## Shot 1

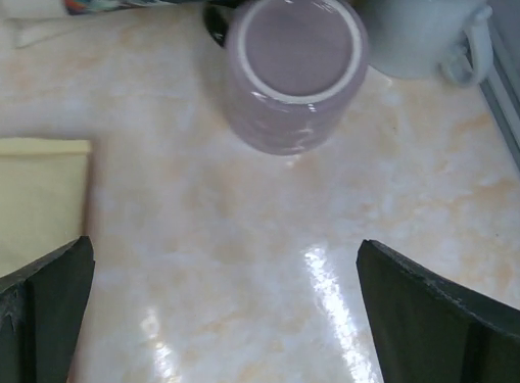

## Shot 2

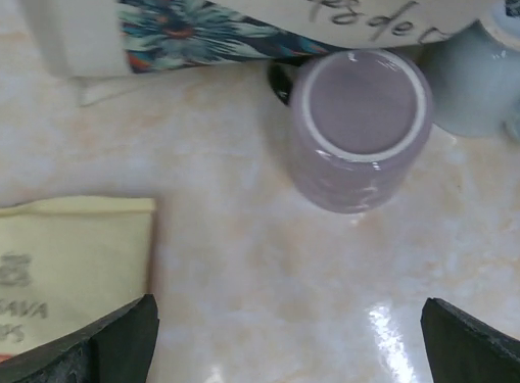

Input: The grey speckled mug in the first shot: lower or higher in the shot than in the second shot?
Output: higher
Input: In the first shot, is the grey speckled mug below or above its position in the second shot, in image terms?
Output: above
